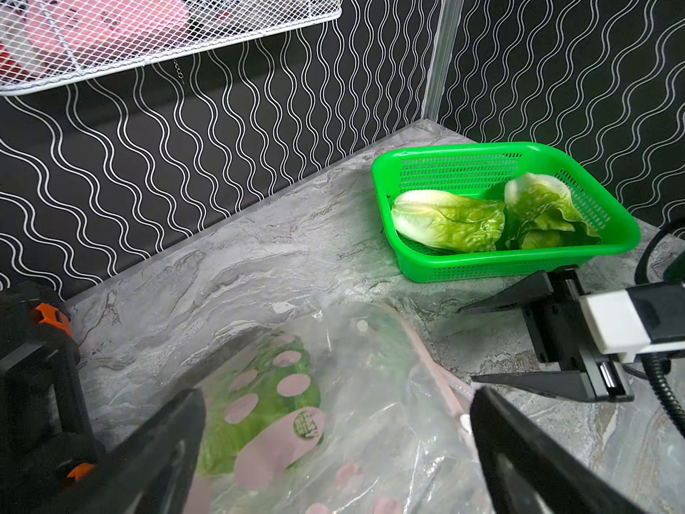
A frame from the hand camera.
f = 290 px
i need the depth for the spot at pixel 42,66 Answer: 0.235 meters.
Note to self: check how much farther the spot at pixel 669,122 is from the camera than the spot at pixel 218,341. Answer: 0.085 meters.
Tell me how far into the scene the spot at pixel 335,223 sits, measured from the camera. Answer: 0.565 meters.
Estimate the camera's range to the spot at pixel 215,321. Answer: 0.437 meters.
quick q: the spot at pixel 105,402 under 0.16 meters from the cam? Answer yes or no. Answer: No.
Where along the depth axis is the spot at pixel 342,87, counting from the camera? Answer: 0.626 meters.
